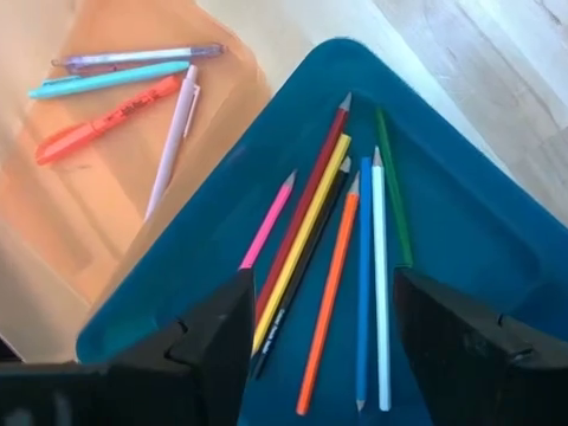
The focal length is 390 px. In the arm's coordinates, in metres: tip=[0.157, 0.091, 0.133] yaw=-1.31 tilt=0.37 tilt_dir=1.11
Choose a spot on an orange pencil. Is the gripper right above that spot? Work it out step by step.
Orange pencil: at (350, 205)
Spot straight below the gripper: (366, 219)
Gap right in the picture ≈ -0.010 m
Gap up in the picture ≈ 0.009 m
Picture right, in the arm's axes = (cos(yaw), sin(yaw)) = (cos(-1.31), sin(-1.31)) = (0.258, -0.966)
Picture up, in the arm's axes = (-sin(yaw), cos(yaw)) = (0.966, 0.258)
Move = gap right × picture right + gap up × picture up = -0.010 × (0.258, -0.966) + 0.009 × (0.966, 0.258) = (0.006, 0.012) m
Goal = tip + move = (0.157, 0.091) + (0.006, 0.012) = (0.163, 0.103) m
Length of the move = √(0.006² + 0.012²) = 0.013 m
Lined up (within 0.02 m)? 0.013 < 0.02, so yes
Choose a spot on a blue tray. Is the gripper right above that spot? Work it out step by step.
Blue tray: at (495, 247)
Spot straight below the gripper: (366, 219)
Gap right in the picture ≈ 0.077 m
Gap up in the picture ≈ -0.015 m
Picture right, in the arm's axes = (cos(yaw), sin(yaw)) = (cos(-1.31), sin(-1.31)) = (0.258, -0.966)
Picture up, in the arm's axes = (-sin(yaw), cos(yaw)) = (0.966, 0.258)
Move = gap right × picture right + gap up × picture up = 0.077 × (0.258, -0.966) + (-0.015) × (0.966, 0.258) = (0.005, -0.078) m
Goal = tip + move = (0.157, 0.091) + (0.005, -0.078) = (0.162, 0.013) m
Length of the move = √(0.005² + (-0.078)²) = 0.078 m
Lined up (within 0.02 m)? 0.078 ≥ 0.02, so no
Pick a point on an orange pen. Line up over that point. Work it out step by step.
Orange pen: at (77, 135)
Spot straight below the gripper: (366, 219)
Gap right in the picture ≈ -0.224 m
Gap up in the picture ≈ 0.059 m
Picture right, in the arm's axes = (cos(yaw), sin(yaw)) = (cos(-1.31), sin(-1.31)) = (0.258, -0.966)
Picture up, in the arm's axes = (-sin(yaw), cos(yaw)) = (0.966, 0.258)
Move = gap right × picture right + gap up × picture up = -0.224 × (0.258, -0.966) + 0.059 × (0.966, 0.258) = (-0.001, 0.232) m
Goal = tip + move = (0.157, 0.091) + (-0.001, 0.232) = (0.156, 0.323) m
Length of the move = √((-0.001)² + 0.232²) = 0.232 m
Lined up to begin with (within 0.02 m)? 0.232 ≥ 0.02, so no
